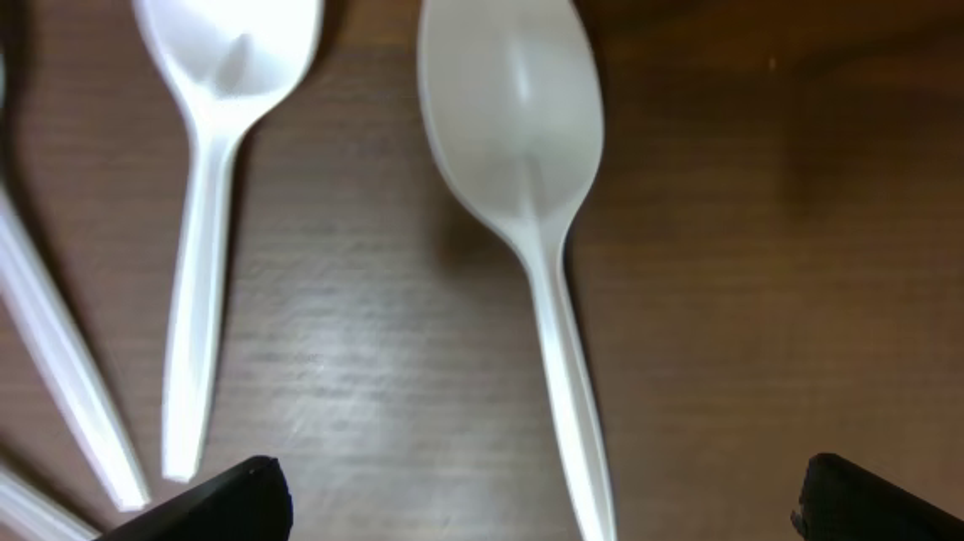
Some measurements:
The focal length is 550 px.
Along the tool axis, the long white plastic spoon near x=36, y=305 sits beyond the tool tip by 5.6 cm.
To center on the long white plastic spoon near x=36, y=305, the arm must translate left.
